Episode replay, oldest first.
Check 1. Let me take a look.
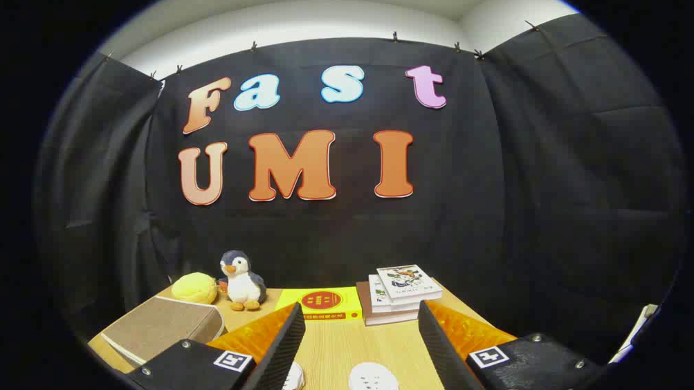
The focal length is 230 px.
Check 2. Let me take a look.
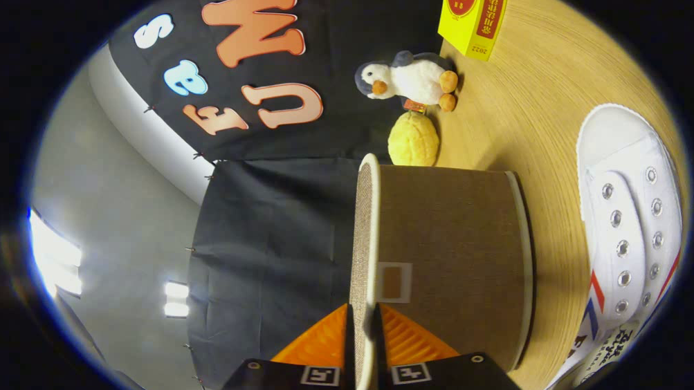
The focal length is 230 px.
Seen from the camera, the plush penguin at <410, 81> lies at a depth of 39.5 cm.
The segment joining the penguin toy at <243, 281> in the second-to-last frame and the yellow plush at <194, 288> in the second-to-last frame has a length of 18.2 cm.
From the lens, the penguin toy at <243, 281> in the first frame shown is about 62.9 cm away.
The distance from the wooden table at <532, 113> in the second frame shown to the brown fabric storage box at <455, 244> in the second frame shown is 19.6 cm.
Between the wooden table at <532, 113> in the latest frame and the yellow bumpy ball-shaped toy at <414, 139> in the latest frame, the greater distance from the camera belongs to the yellow bumpy ball-shaped toy.
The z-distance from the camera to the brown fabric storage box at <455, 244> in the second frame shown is 17.4 cm.
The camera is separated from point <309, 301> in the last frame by 90.8 cm.
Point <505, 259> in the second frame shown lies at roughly 16.4 cm from the camera.
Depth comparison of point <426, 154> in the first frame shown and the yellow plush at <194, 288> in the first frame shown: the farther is point <426, 154> in the first frame shown.
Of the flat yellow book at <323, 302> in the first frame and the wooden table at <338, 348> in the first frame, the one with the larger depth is the flat yellow book.
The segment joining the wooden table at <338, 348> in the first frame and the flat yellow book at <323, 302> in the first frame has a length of 20.2 cm.
